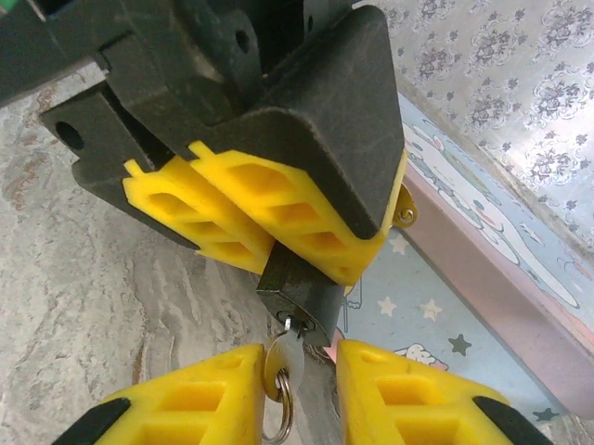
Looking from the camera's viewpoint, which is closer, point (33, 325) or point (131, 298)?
point (33, 325)

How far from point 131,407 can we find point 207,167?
4.3 cm

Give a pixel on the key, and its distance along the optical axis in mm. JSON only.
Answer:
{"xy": [281, 357], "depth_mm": 89}

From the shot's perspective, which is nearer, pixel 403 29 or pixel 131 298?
pixel 131 298

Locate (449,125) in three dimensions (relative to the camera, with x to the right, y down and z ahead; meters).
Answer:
(0.214, -0.138, 0.509)

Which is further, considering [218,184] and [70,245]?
[70,245]

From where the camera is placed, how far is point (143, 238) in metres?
0.164

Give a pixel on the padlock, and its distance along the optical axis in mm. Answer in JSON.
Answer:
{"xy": [299, 290], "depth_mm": 90}

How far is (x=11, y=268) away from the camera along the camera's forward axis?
0.130m

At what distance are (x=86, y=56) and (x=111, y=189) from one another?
0.110 ft

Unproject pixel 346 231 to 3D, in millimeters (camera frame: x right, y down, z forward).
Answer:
(10, 2, 74)

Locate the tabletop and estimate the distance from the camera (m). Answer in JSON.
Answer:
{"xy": [93, 279], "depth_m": 0.141}

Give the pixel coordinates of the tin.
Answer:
[445,306]

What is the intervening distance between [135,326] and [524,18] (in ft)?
1.940

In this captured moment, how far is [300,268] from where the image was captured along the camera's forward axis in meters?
0.091

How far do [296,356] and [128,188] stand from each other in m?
0.058

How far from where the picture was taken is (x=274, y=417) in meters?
0.140

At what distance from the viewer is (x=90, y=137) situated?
0.065m

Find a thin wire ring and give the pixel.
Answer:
(278, 418)

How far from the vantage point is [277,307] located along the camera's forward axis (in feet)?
0.304

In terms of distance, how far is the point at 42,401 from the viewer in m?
0.111

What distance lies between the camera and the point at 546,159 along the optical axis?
19.50 inches
